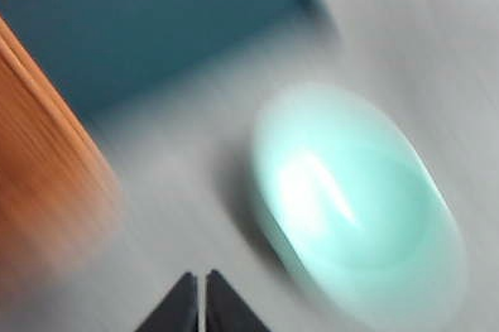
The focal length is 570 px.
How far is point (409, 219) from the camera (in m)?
0.395
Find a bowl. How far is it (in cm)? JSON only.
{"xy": [358, 213], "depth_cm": 42.2}
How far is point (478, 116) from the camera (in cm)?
52.4
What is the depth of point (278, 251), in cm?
39.4
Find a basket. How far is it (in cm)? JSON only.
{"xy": [30, 164], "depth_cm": 34.3}
